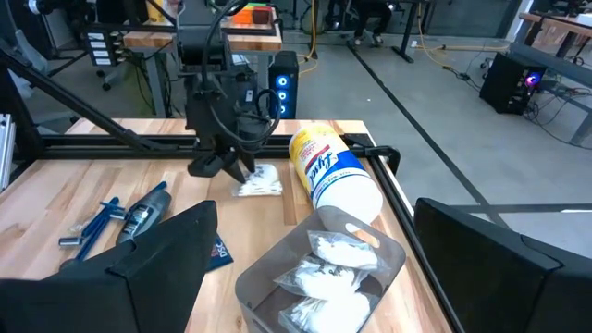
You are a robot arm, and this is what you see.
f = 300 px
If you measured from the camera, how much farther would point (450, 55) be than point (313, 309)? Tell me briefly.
Estimated 452.9cm.
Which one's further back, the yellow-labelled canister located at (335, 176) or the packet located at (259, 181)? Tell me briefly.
The packet is more distant.
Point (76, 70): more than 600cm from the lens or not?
No.
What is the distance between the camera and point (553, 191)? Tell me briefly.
About 210.7cm from the camera.
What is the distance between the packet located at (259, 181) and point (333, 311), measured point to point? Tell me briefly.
It's about 30.8cm.
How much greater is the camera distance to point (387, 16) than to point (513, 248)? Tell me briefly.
That's about 443.7cm.
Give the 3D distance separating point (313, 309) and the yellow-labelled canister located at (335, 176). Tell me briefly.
Roughly 20.1cm in a straight line.
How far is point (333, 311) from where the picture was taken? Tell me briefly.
Close to 36.2cm.
